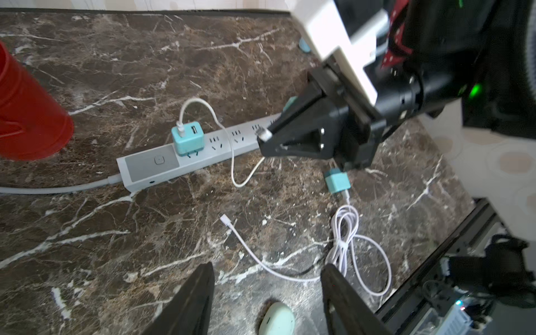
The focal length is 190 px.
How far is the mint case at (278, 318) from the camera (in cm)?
28.2
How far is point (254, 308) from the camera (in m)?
0.284
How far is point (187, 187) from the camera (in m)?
0.314
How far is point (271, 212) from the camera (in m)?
0.344
